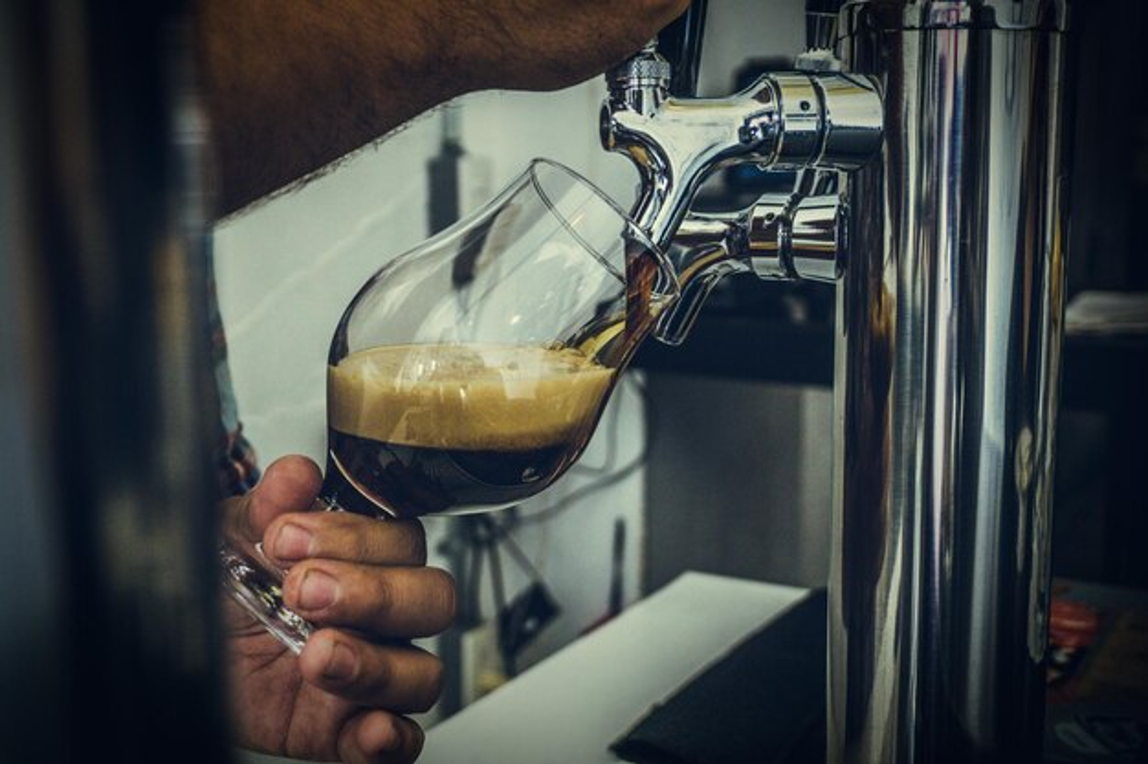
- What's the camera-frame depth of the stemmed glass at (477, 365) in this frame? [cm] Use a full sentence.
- The estimated depth of the stemmed glass at (477, 365) from the camera is 55.0 cm.
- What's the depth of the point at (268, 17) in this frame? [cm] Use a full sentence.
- The estimated depth of the point at (268, 17) from the camera is 59.0 cm.
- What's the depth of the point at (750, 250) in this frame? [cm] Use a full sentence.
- The estimated depth of the point at (750, 250) from the camera is 58.0 cm.
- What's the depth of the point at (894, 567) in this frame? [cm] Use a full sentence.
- The estimated depth of the point at (894, 567) from the camera is 57.6 cm.
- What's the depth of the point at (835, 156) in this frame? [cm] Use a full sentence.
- The estimated depth of the point at (835, 156) from the camera is 56.0 cm.
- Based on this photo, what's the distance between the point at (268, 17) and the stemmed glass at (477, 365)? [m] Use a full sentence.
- The actual distance between the point at (268, 17) and the stemmed glass at (477, 365) is close to 0.134 m.
